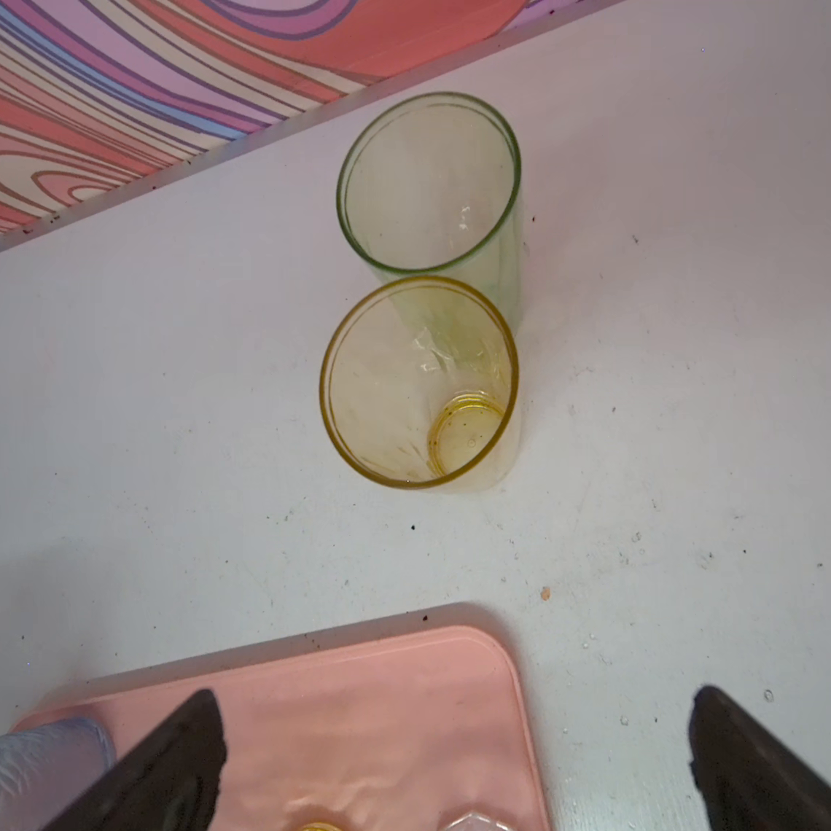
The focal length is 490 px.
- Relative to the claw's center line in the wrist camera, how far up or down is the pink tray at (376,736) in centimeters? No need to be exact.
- down by 21 centimeters
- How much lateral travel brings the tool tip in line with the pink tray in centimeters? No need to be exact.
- left by 5 centimeters
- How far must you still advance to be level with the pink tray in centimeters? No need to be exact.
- 13 centimeters
